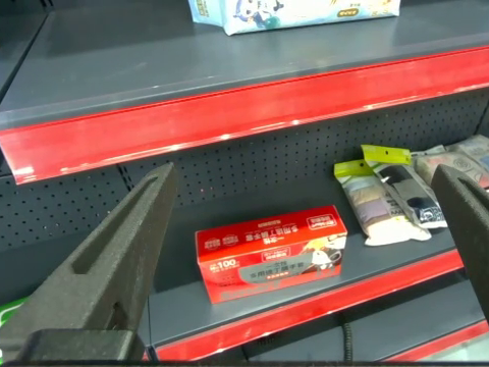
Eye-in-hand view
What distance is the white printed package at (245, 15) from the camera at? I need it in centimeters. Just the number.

33.8

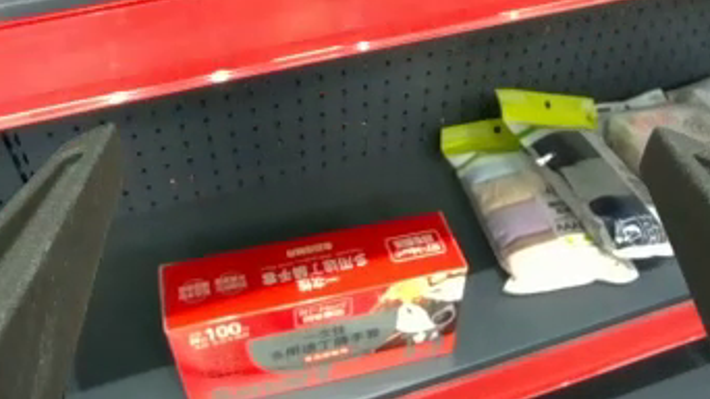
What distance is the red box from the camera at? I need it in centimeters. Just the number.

50.4

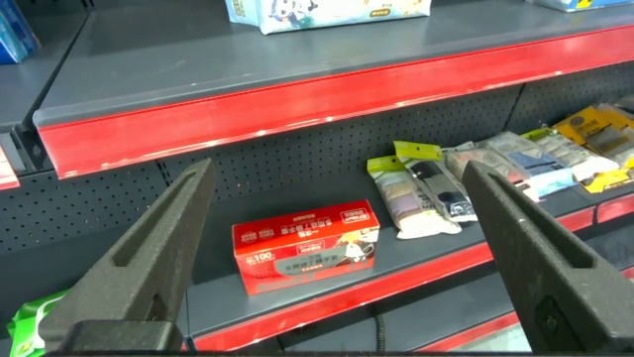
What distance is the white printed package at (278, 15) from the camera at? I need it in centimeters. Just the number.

33.8

